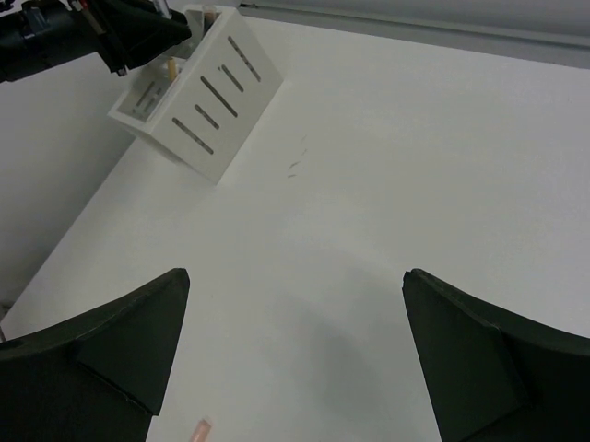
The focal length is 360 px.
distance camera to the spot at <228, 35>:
17 inches
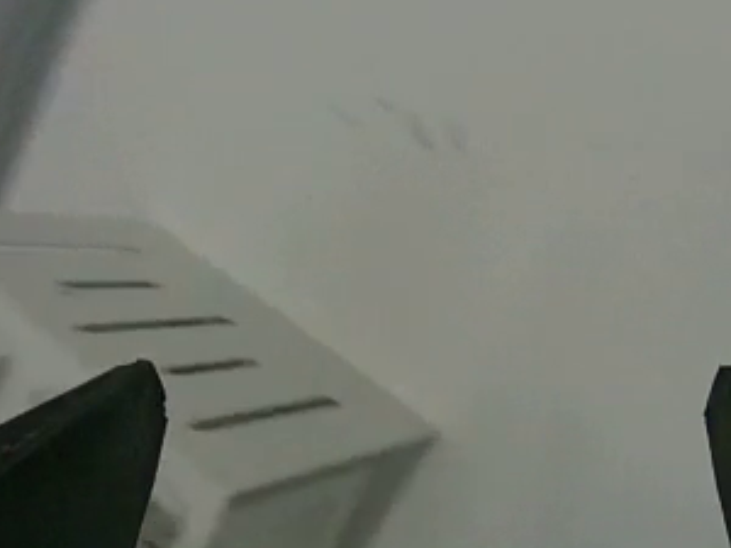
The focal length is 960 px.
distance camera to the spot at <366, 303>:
16 inches
